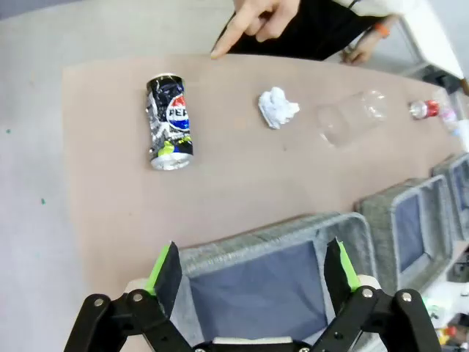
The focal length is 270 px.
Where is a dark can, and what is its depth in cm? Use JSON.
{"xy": [170, 121], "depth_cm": 30.8}
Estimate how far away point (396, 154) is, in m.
0.536
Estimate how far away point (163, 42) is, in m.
1.311
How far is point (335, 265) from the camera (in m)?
0.119
